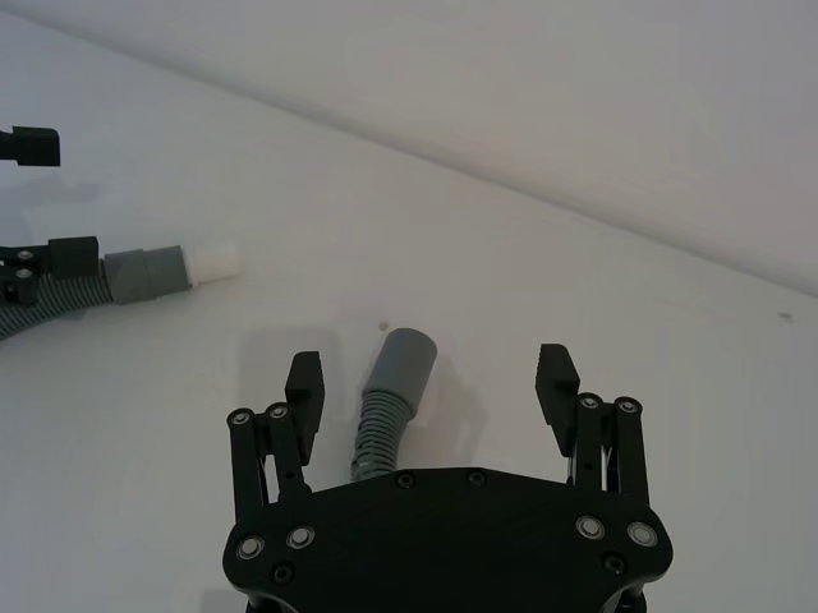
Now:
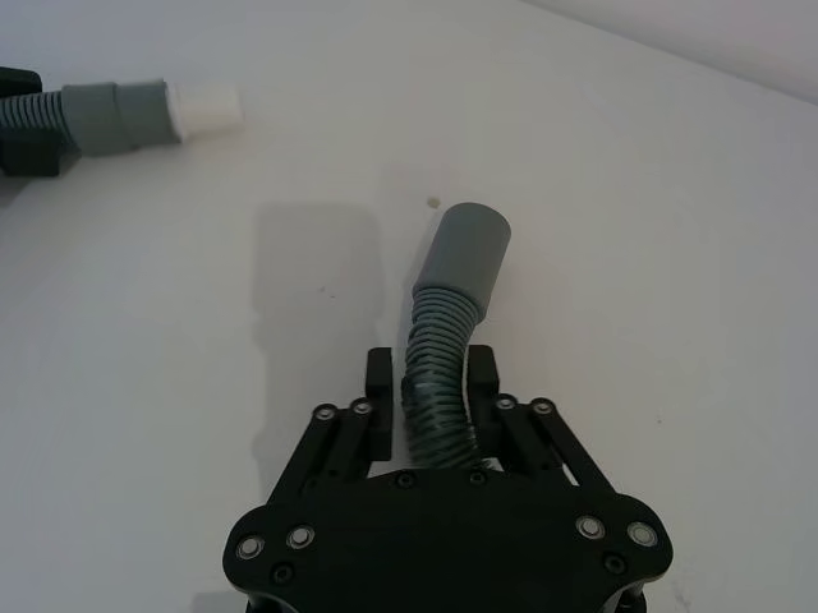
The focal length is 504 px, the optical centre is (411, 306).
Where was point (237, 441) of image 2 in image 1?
[223, 510]
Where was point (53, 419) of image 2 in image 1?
[79, 494]
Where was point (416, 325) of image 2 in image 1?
[362, 419]
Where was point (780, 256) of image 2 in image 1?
[649, 366]
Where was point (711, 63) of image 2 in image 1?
[602, 218]
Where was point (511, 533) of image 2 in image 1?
on the gripper
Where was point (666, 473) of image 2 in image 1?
hidden
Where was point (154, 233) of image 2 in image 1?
[167, 349]
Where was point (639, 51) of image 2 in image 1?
[545, 211]
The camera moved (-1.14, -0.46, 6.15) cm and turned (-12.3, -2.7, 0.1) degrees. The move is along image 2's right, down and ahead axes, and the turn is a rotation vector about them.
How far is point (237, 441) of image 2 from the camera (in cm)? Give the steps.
In image 1: (223, 510)
Lens distortion: small
With the camera's turn undone = (223, 510) rotated by (12.3, 2.7, -0.1) degrees = (260, 391)
Shift in y = 391 - 441 = -50 px
Pixels from centre = 391 - 306 = 85 px
Depth = (focal length * move down - pixels from centre * move ahead) / shift = (504 * (-0.46) - 85 * 6.15) / (-50) = (-231.84 - 522.75) / (-50) = -754.59 / (-50) = 15.1 cm
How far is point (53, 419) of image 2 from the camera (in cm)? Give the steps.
In image 1: (79, 494)
Lens distortion: small
With the camera's turn undone = (79, 494) rotated by (12.3, 2.7, -0.1) degrees = (128, 375)
Shift in x = 128 - 53 = 75 px
Pixels from centre = 128 - 411 = -283 px
Depth = (focal length * move right - pixels from centre * move ahead) / shift = (504 * (-1.14) - (-283) * 6.15) / 75 = (-574.56 - (-1740.45)) / 75 = 1165.89 / 75 = 15.5 cm
